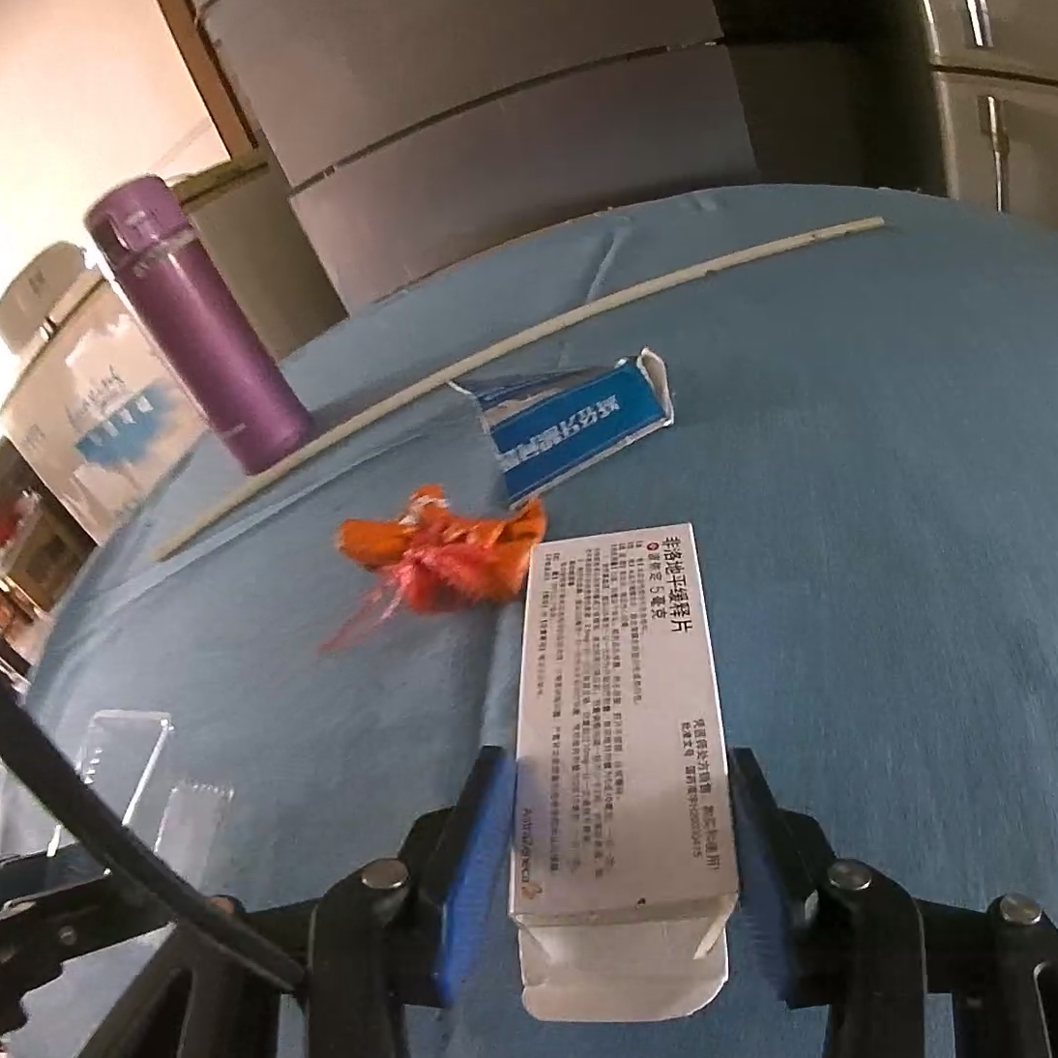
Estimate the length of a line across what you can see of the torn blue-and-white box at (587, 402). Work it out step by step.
Actual size ≈ 7.8 cm
Opposite edges: (491, 442), (666, 370)
Apparent size = √((666 - 491)² + (442 - 370)²) = 189 px
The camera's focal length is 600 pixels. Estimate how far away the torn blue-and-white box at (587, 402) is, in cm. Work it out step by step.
Distance = focal length · actual size / apparent size = 600 · 7.8 / 189 = 24.8 cm
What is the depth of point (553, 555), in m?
0.165
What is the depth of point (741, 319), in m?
0.284
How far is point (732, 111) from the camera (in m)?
0.460
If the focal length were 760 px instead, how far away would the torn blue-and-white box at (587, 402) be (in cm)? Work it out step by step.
Distance = focal length · actual size / apparent size = 760 · 7.8 / 189 = 31.4 cm
